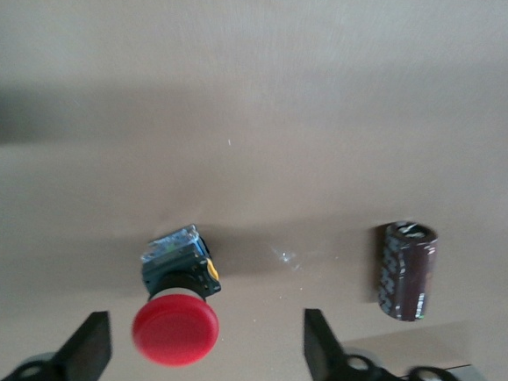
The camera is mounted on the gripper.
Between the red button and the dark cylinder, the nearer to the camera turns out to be the red button.
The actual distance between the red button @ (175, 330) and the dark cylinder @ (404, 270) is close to 6 in.
